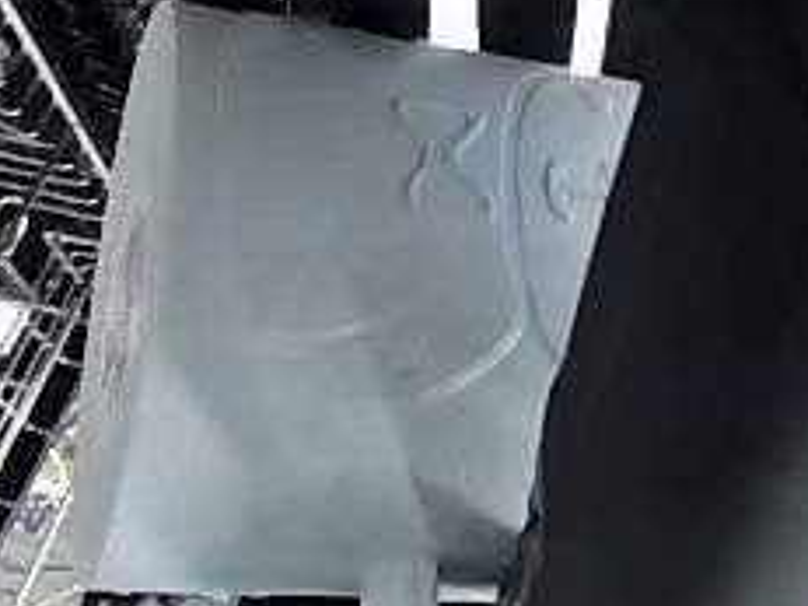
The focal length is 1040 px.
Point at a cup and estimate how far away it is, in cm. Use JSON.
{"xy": [306, 317], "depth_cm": 10.8}
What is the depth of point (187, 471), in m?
0.105
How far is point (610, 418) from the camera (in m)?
0.063
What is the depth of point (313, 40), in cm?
12.0
